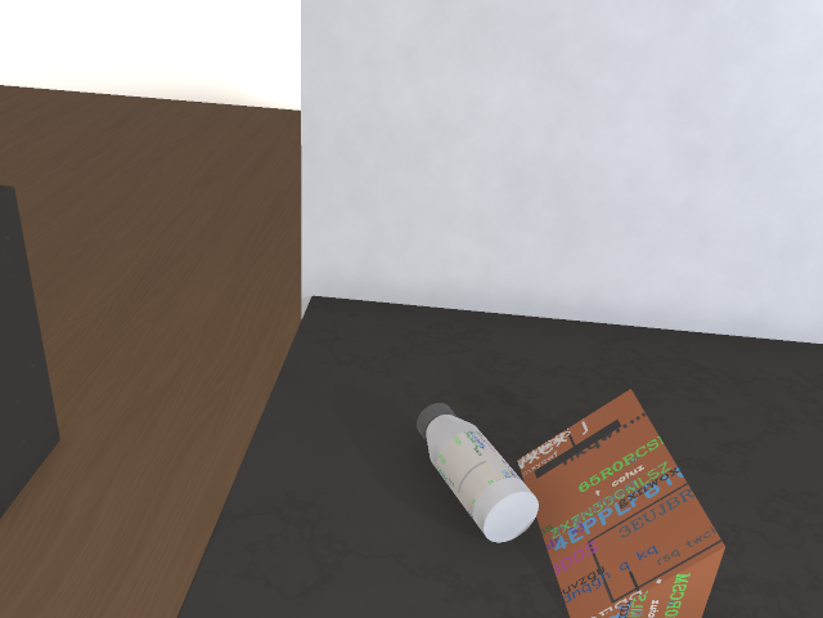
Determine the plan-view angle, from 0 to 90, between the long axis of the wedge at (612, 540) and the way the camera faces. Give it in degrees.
8

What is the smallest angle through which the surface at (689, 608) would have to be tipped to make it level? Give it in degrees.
90

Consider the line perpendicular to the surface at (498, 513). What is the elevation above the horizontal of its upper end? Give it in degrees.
1

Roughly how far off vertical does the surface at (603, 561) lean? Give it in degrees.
50

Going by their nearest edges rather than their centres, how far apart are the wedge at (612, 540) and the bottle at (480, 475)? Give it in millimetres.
13

